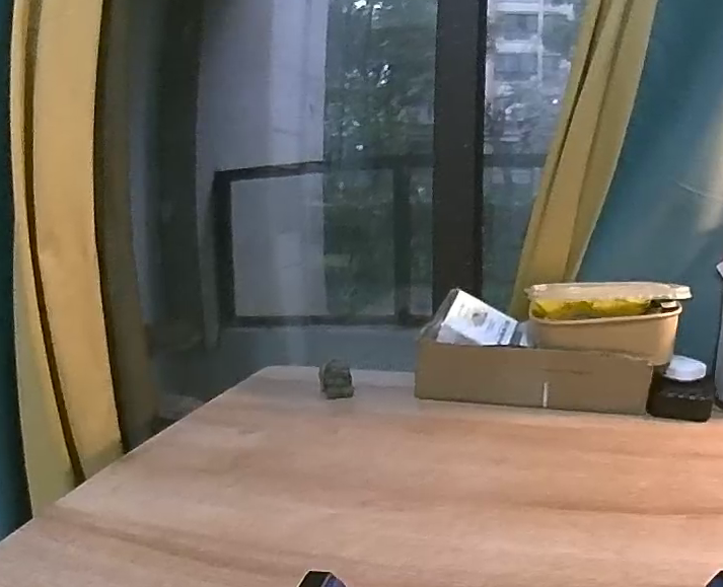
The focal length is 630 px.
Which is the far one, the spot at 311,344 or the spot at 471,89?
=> the spot at 311,344
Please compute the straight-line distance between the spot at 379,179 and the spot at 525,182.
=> about 21.4 cm
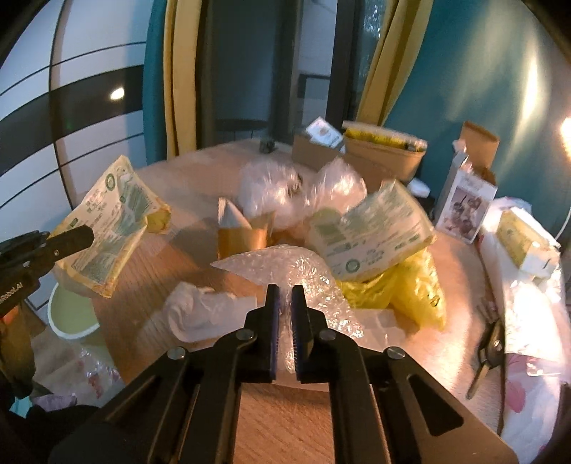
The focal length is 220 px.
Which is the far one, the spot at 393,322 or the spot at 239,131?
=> the spot at 239,131
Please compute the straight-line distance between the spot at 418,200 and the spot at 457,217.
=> about 8.5 cm
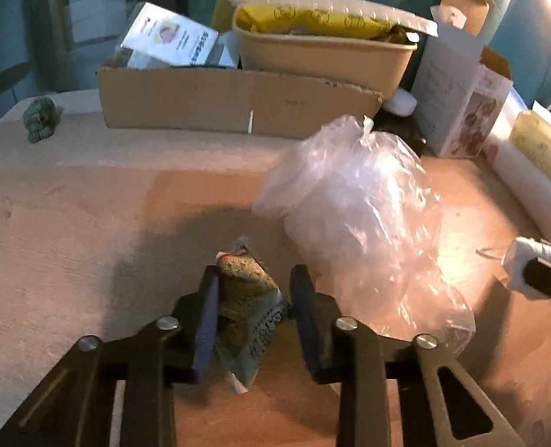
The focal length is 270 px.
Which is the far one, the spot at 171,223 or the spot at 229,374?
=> the spot at 171,223
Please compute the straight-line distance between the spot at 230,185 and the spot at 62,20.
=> about 206.1 cm
